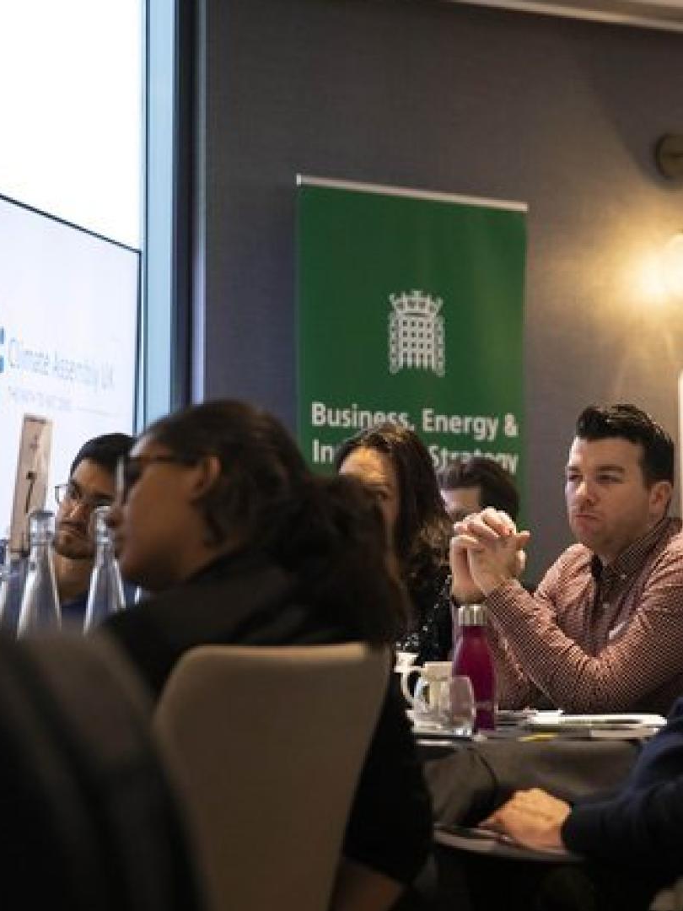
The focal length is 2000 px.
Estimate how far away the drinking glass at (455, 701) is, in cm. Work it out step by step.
Edges: (455, 675), (455, 734)
Physical span: about 10.5 cm
Span in the image = 734 - 675 = 59 px
Distance = focal length * physical span / span in the image = 2000 * 10.5 / 59 = 355.9 cm
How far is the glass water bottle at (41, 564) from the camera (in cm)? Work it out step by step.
Edges: (39, 511), (39, 631)
Physical span: about 20.2 cm
Span in the image = 631 - 511 = 120 px
Distance = focal length * physical span / span in the image = 2000 * 20.2 / 120 = 336.7 cm
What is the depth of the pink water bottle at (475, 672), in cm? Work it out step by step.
Edges: (467, 604), (482, 731)
Physical span: about 23.2 cm
Span in the image = sqrt((482 - 467)^2 + (731 - 604)^2) = 128 px
Distance = focal length * physical span / span in the image = 2000 * 23.2 / 128 = 362.5 cm
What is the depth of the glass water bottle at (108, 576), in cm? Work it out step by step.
Edges: (108, 506), (96, 627)
Physical span: about 21.1 cm
Span in the image = sqrt((108 - 96)^2 + (627 - 506)^2) = 122 px
Distance = focal length * physical span / span in the image = 2000 * 21.1 / 122 = 345.9 cm
